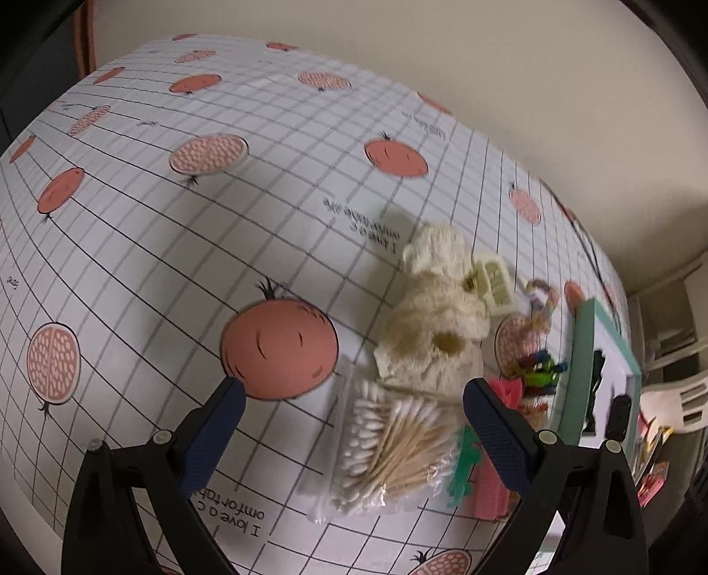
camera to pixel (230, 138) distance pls About 19.5 centimetres.
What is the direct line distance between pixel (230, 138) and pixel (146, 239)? Roughly 12.1 centimetres in a straight line.
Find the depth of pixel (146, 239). Approximately 14.6 centimetres.
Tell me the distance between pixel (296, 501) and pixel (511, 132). Somewhere around 54.8 centimetres.
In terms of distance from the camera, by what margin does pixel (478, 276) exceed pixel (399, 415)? 4.0 centimetres.
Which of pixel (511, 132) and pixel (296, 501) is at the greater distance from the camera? Pixel (511, 132), it's more distant.
